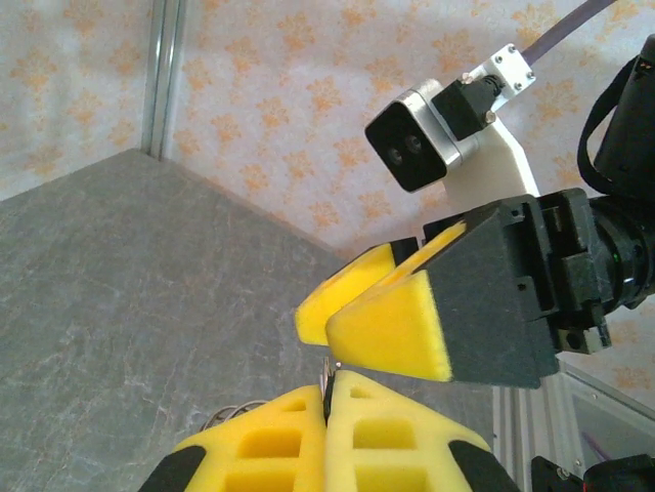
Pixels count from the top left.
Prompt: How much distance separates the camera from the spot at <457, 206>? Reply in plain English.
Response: The spot at <457, 206> sits about 20.0 cm away.

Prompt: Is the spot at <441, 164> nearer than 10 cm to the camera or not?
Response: No.

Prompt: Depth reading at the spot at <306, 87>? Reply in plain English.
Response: It's roughly 60.3 cm from the lens.

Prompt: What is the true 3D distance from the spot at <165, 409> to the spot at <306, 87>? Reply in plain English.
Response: The distance is about 46.9 cm.

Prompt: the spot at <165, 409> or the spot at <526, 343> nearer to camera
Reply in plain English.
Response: The spot at <526, 343> is closest.

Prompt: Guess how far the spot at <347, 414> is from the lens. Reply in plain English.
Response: Close to 7.0 cm.

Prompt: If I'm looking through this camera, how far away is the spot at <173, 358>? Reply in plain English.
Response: That's 43.7 cm.

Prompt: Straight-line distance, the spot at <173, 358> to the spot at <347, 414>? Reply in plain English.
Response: 41.4 cm or so.

